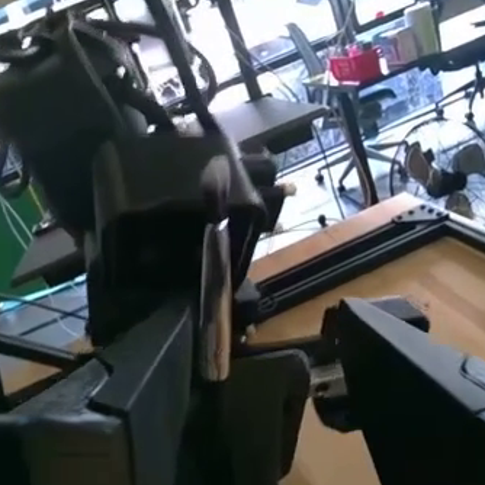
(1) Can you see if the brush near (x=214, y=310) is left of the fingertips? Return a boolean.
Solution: true
